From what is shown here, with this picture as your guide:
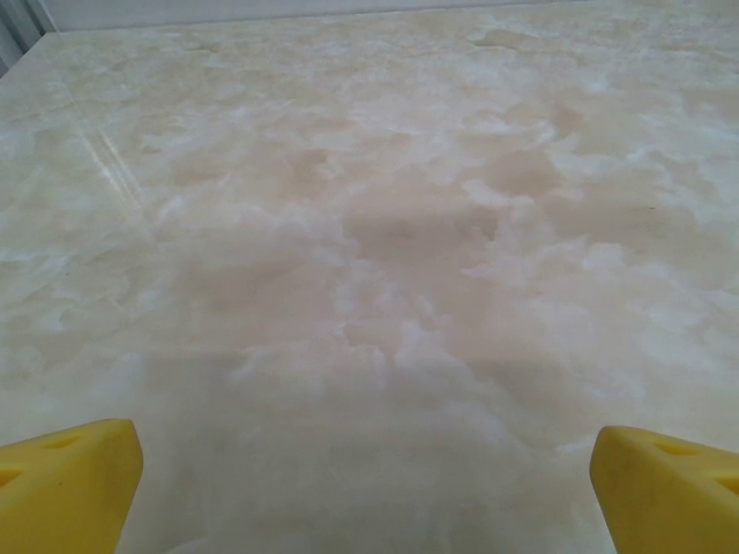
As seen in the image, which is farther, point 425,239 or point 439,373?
point 425,239

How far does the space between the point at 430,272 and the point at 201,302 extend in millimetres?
98

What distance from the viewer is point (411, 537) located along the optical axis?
13.4 cm

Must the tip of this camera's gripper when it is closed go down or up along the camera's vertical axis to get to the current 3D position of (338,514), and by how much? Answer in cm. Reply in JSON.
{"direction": "down", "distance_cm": 3.7}

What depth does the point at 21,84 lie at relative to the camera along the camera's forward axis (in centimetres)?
32.4

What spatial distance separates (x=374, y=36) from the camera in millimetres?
332

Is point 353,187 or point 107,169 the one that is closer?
point 353,187

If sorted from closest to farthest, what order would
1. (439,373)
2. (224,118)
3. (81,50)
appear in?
1. (439,373)
2. (224,118)
3. (81,50)

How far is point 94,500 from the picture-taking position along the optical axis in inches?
3.18

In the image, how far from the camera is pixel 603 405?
0.504ft

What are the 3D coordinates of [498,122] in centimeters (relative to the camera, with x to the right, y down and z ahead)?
(7.7, -9.0, 25.6)

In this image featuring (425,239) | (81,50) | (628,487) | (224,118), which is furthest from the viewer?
(81,50)

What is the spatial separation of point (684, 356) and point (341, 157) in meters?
0.180

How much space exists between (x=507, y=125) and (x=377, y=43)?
13.0 cm

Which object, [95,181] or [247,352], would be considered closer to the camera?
[247,352]

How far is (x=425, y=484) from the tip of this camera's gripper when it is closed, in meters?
0.060

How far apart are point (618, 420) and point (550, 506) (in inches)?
1.52

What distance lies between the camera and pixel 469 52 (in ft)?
1.009

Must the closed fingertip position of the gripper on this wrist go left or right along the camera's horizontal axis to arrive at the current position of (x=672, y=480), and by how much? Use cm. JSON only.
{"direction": "right", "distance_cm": 4.9}

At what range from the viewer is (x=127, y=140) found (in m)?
0.272

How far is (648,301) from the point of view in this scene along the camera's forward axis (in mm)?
178

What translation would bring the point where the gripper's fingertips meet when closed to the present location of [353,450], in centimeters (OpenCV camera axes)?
(-0.3, 2.2, 5.7)

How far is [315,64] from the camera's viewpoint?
1.027 feet

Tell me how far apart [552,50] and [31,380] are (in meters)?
0.347

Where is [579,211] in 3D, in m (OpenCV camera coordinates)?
(0.101, -0.032, 0.210)

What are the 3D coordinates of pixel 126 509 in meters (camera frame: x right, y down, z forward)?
(-0.048, 0.047, 0.092)
